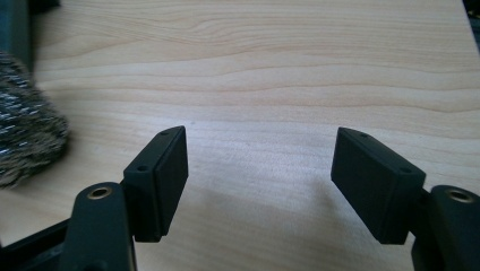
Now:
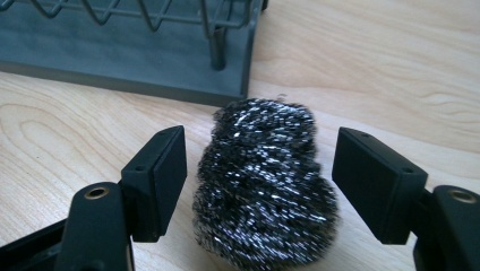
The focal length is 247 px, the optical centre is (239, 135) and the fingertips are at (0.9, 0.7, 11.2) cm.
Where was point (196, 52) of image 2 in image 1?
out of view
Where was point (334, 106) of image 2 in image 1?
[114, 58]
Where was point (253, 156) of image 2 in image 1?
out of view
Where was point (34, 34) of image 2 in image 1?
out of view
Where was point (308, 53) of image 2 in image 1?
[96, 26]
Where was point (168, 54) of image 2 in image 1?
out of view
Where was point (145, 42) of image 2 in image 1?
out of view
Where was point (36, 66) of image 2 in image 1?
out of view
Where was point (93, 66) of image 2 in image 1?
out of view
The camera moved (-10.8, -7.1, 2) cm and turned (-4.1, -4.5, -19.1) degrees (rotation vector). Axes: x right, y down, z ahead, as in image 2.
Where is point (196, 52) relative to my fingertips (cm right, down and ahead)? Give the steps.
Same point in image 1: out of view, so can't triangulate
Depth by eye ≈ 14.2 cm
Right of the camera = (x - centre x) × depth / focal length = (196 - 239) × 14.2 / 247 = -2.5 cm
Down from the camera = (y - centre y) × depth / focal length = (52 - 135) × 14.2 / 247 = -4.8 cm
From the fingertips = (right, down, depth) - fingertips = (-2.5, -4.8, 14.2) - (0.9, 0.7, 11.2) = (-3.4, -5.5, 3.0) cm
Between the fingers? no
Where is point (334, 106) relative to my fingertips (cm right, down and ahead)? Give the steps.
Same point in image 1: (114, 58)
Lens distortion: small
With the camera's turn undone = (114, 58) rotated by (4.1, 4.5, 19.1) degrees = (168, 7)
Disparity in x = 168 - 334 = -166 px
Pixels from centre = 168 - 239 = -71 px
Depth = (focal length × move right - pixels from centre × move ahead) / disparity = (247 × (-10.8) - (-71) × 2) / (-166) = (-2667.6 - (-142)) / (-166) = -2525.6 / (-166) = 15.2 cm
Right of the camera = (x - centre x) × depth / focal length = (334 - 239) × 15.2 / 247 = 5.8 cm
Down from the camera = (y - centre y) × depth / focal length = (106 - 135) × 15.2 / 247 = -1.8 cm
From the fingertips = (right, down, depth) - fingertips = (5.8, -1.8, 15.2) - (0.9, 0.7, 11.2) = (4.9, -2.5, 4.0) cm
Between the fingers? no
